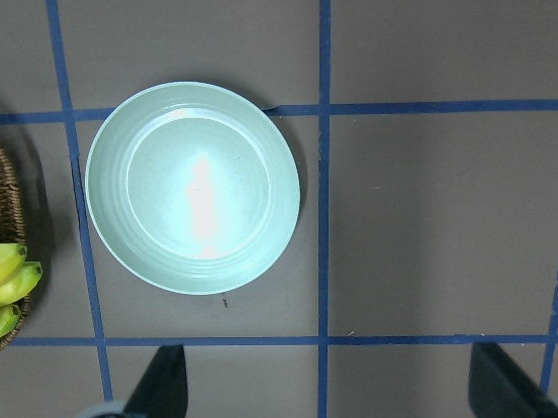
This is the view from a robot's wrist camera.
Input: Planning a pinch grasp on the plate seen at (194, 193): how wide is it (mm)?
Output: I'd say 195 mm.
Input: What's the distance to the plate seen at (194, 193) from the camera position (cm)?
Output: About 45.1 cm from the camera.
